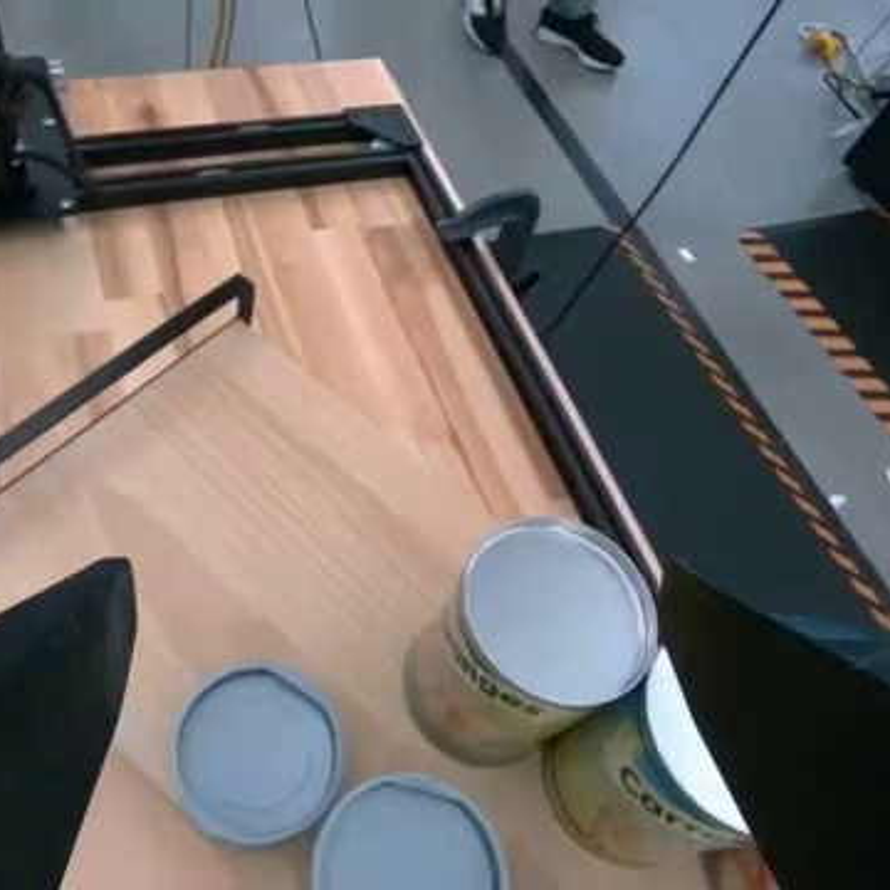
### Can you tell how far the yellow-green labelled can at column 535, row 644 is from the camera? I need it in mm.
265 millimeters

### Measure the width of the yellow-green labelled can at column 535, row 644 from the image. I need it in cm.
6.3 centimeters

